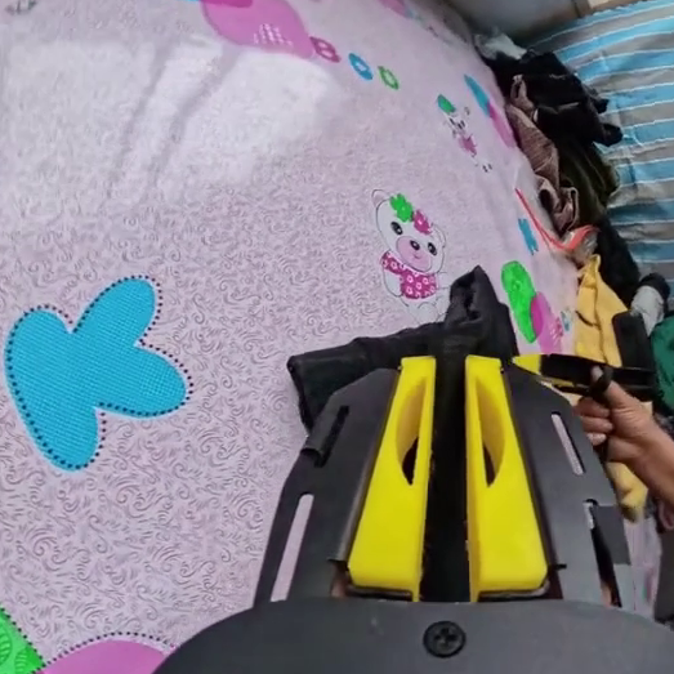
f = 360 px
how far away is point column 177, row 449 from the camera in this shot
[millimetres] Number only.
192
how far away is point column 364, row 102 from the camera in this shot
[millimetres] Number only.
407
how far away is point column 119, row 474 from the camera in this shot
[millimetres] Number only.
169
